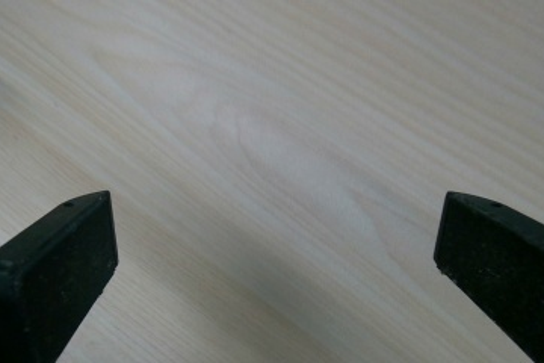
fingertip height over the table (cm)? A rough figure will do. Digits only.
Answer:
5
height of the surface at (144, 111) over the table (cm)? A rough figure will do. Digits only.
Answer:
0
